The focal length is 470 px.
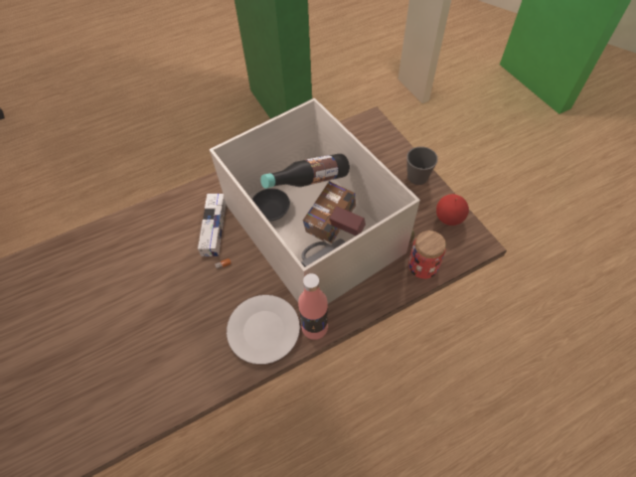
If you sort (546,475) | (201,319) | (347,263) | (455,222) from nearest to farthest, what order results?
(347,263) < (201,319) < (455,222) < (546,475)

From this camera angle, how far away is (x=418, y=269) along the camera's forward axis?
1117mm

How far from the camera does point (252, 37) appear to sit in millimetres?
2411

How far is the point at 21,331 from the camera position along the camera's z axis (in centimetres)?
110.0

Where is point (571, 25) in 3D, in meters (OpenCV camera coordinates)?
(1.317, -1.106, 2.432)

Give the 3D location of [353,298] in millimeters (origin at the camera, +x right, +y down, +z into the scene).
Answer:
(85, 144, 1125)

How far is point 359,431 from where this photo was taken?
182.7 cm

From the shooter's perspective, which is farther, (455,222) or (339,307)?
(455,222)

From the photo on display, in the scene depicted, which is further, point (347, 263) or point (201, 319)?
point (201, 319)

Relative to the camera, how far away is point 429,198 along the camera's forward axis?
1283mm

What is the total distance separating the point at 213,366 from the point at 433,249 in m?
0.560

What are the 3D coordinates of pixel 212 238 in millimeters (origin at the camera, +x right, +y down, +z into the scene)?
(-267, -1, 1182)

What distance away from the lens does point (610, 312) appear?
2070 mm

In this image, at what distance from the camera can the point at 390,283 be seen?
114.4cm

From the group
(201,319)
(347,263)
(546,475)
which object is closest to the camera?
(347,263)

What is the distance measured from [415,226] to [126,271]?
75.0 centimetres

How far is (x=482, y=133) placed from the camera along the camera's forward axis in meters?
2.678

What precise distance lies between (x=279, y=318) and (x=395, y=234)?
331mm

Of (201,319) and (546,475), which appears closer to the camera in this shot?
(201,319)

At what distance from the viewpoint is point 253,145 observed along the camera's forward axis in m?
1.172

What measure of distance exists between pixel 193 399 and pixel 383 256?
1.740 feet

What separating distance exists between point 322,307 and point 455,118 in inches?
84.13

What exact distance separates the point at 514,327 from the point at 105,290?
166.1 centimetres
